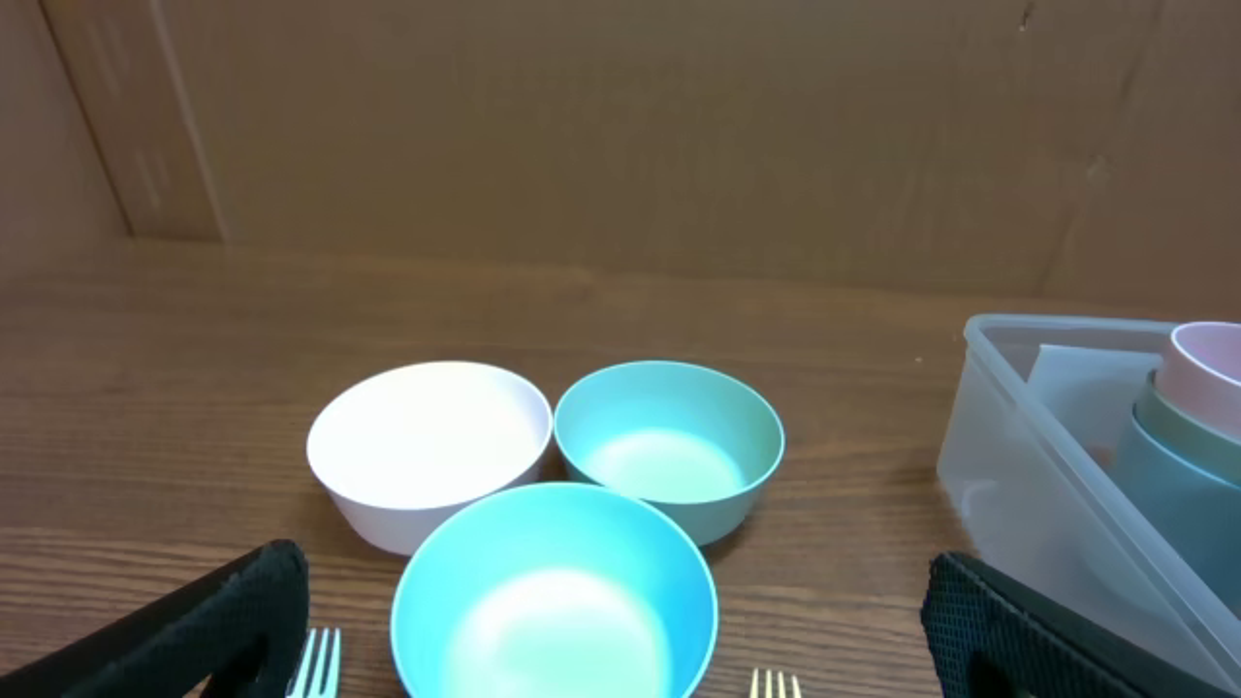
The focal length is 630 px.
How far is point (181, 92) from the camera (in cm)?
56.6
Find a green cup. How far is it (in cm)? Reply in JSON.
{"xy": [669, 433], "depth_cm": 38.6}
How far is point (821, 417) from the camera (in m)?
0.422
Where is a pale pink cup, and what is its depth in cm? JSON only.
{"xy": [1199, 375], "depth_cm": 24.2}
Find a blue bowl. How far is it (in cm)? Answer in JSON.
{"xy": [553, 603], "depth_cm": 27.8}
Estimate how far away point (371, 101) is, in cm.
55.8
